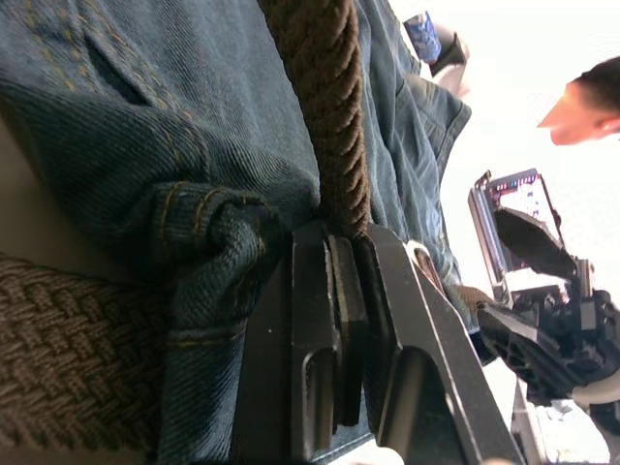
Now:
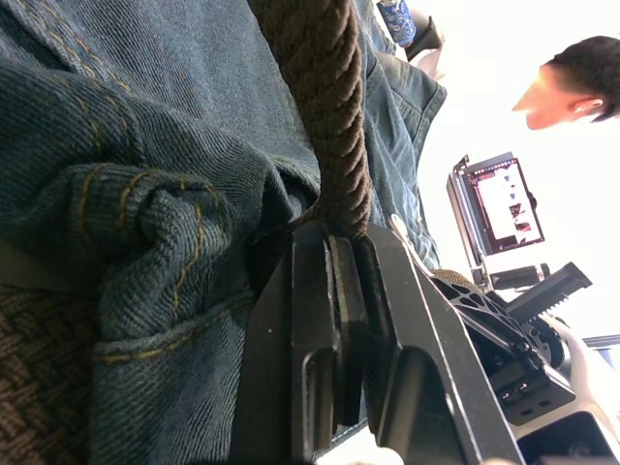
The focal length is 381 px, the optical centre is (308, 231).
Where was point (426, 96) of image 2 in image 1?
[451, 114]
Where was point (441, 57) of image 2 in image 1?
[465, 73]
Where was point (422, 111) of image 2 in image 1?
[446, 130]
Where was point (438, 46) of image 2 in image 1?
[462, 62]
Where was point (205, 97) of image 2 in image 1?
[252, 122]
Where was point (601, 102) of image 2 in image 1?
out of view
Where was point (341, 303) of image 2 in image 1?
on the gripper
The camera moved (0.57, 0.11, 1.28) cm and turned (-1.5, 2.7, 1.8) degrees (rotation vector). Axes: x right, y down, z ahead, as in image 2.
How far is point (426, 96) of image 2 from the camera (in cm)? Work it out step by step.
Same point in image 1: (451, 114)
Lens distortion: small
Corrected for the turn = (451, 114) rotated by (1.5, -2.7, -1.8) degrees = (428, 101)
Parallax in y = 101 - 96 = 5 px, too small to triangulate
Depth ≈ 44.1 cm
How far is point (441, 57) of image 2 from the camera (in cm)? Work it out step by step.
Same point in image 1: (465, 73)
Lens distortion: small
Corrected for the turn = (465, 73) rotated by (1.5, -2.7, -1.8) degrees = (441, 60)
Parallax in y = 60 - 57 = 3 px, too small to triangulate
Depth ≈ 85.7 cm
